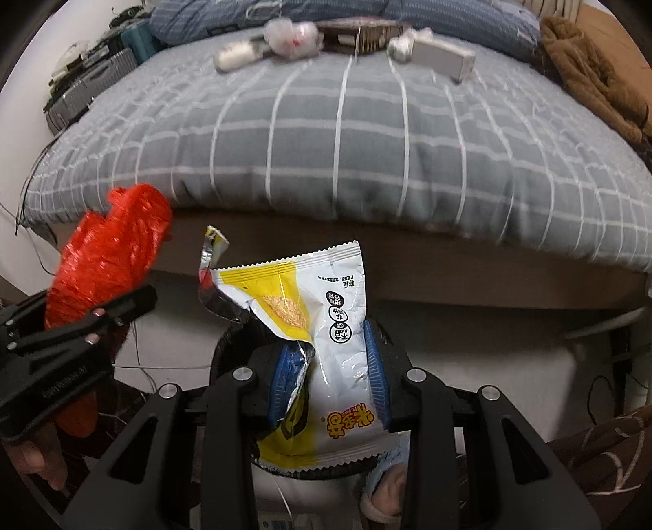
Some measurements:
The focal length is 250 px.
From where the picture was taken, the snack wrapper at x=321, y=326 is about 10.8 centimeters away.
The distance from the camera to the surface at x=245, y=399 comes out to 6.6 centimeters.
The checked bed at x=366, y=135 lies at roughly 15.5 centimeters from the camera.
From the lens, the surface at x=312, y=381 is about 9.2 centimeters away.
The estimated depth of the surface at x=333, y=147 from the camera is 15.6 centimeters.
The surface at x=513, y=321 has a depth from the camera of 56.2 centimeters.
